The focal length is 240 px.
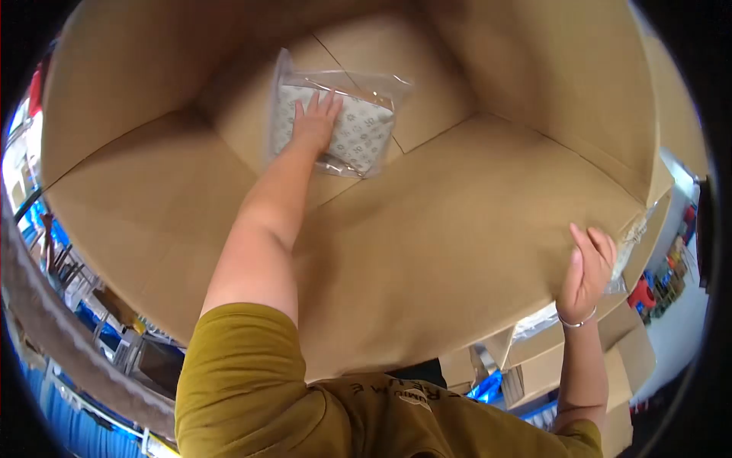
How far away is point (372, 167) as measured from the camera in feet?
2.350

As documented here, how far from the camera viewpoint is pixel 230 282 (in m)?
0.183

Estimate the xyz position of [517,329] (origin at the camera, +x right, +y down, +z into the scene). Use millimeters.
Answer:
(515, 308, 577)

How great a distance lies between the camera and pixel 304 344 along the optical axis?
37.7cm

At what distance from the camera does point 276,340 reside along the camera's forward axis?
0.153 metres

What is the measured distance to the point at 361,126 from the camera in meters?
0.521

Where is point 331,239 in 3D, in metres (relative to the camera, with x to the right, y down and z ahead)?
(-0.061, 0.014, 0.554)

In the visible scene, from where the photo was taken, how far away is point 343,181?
2.378ft

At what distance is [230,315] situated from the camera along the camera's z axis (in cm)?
15.2

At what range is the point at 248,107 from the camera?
2.038ft

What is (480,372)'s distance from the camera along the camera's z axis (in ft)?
4.195
